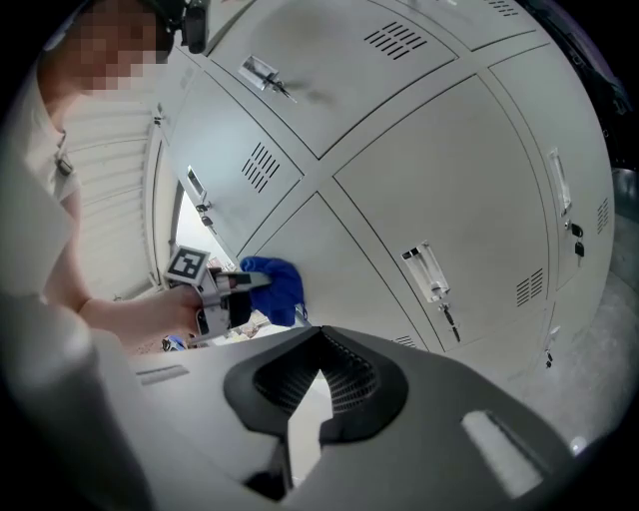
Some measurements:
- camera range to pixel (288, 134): 18.1 cm
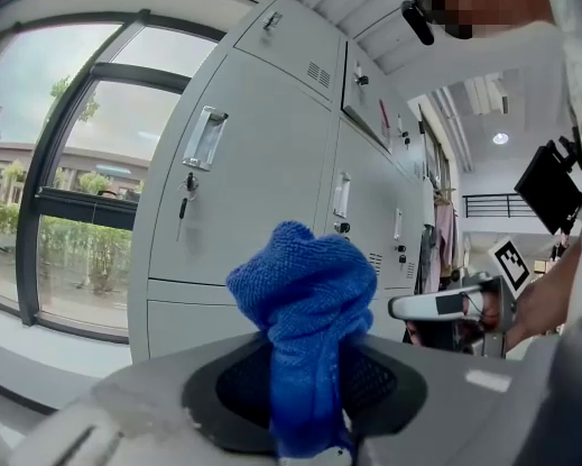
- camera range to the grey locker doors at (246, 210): 25.6 cm
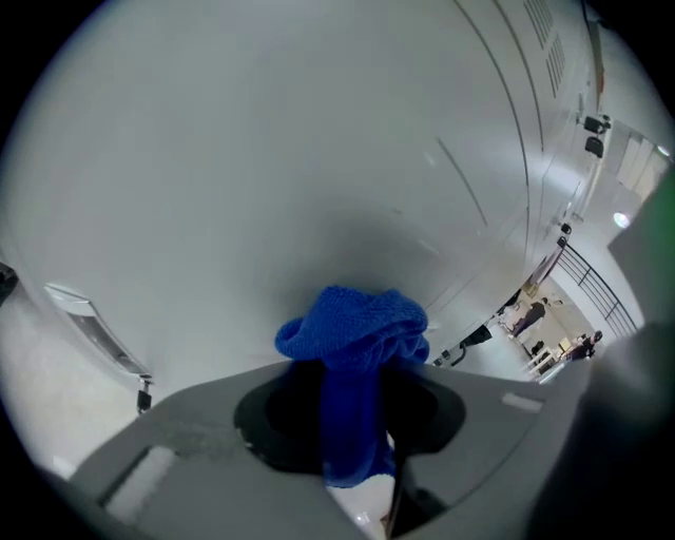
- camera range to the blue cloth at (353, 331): 6.9 cm
